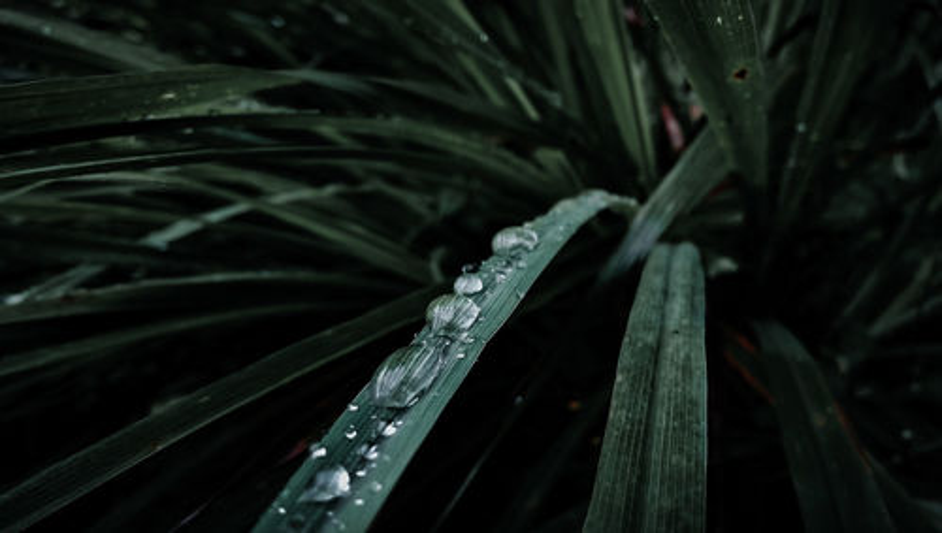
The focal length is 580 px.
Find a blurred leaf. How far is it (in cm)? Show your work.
Pixel: (671, 200)
Endpoints: (605, 277), (716, 140)
Size in pixels = √((716 − 605)² + (277 − 140)²) = 176 px
Actual size ≈ 3.3 cm
Depth = focal length × actual size / size in pixels = 580 × 3.3 / 176 = 10.9 cm
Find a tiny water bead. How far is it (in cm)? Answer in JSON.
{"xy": [407, 373], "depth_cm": 5.9}
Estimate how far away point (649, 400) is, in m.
0.068
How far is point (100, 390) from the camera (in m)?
0.136
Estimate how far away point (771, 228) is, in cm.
11.9
